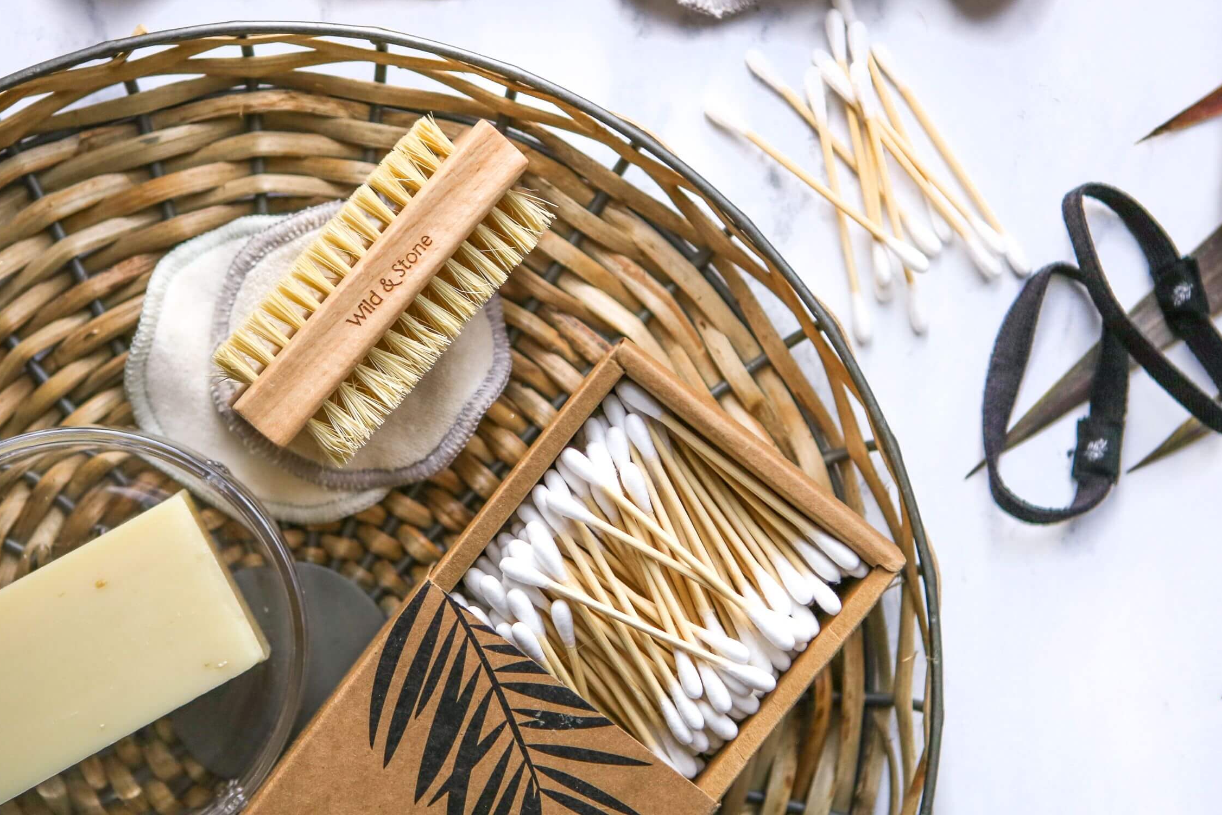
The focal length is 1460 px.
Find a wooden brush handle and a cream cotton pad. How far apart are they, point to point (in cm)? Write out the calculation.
Wooden brush handle: pixel (382, 284), depth ≈ 34.8 cm
Cream cotton pad: pixel (204, 393), depth ≈ 37.8 cm
Offset across the image ≈ 5.9 cm
Depth offset = 37.8 - 34.8 = 3.0 cm
Straight-line distance = √(offset across the image² + depth offset²) = √(5.9² + 3.0²) = 6.6 cm
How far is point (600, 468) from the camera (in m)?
0.348
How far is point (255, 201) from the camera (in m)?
0.381
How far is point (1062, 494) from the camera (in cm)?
44.4
